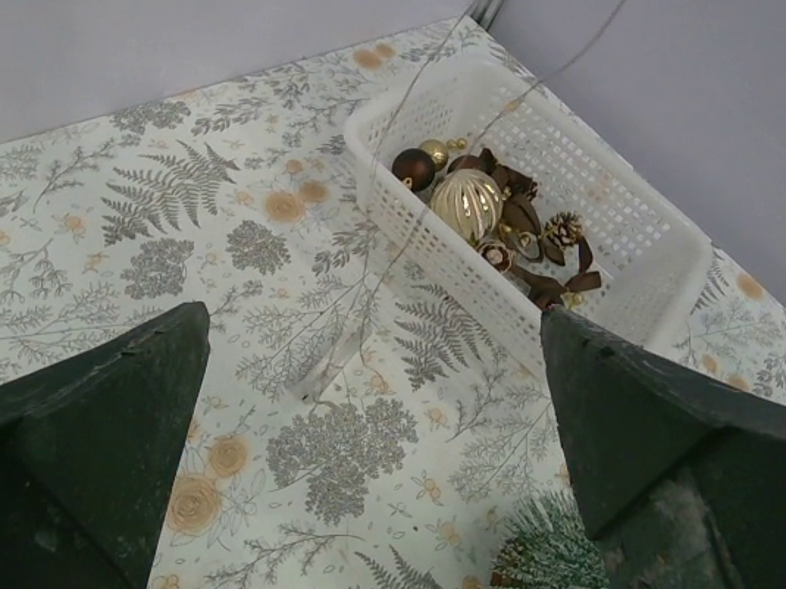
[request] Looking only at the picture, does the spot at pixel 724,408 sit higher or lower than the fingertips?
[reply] Lower.
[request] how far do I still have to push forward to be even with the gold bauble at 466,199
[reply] Approximately 32.3 cm.
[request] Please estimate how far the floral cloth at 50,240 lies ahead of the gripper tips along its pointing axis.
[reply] Approximately 23.3 cm.
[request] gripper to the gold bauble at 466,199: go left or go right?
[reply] Right.
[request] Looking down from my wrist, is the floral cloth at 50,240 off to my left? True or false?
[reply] True.
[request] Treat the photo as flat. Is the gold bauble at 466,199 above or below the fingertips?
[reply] Above.
